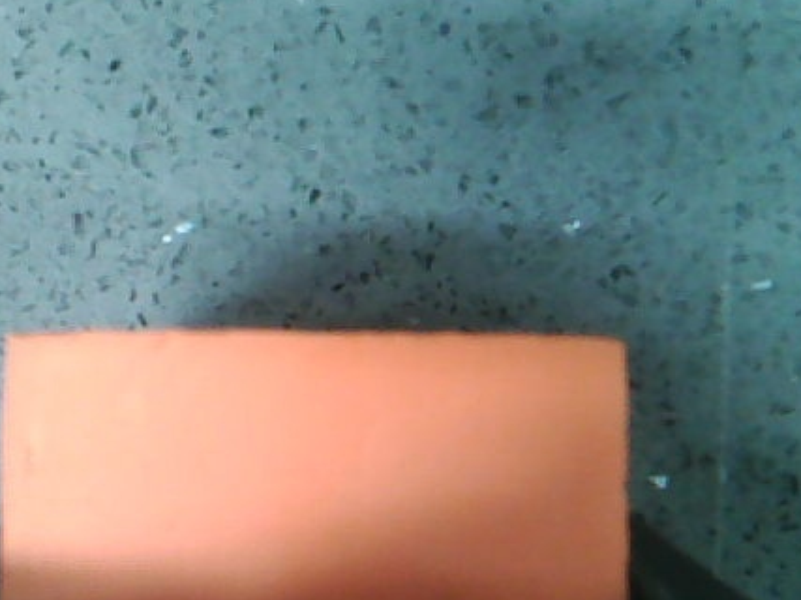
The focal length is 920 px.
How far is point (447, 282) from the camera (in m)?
0.16
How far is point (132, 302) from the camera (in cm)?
16.1
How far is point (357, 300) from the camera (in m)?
0.16
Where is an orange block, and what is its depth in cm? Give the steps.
Location: (284, 542)
Endpoints: (0, 541), (627, 541)
Size in the image = 627 - 0 = 627 px
True size: about 5.5 cm
Depth = focal length * true size / size in the image = 920 * 5.5 / 627 = 8.1 cm
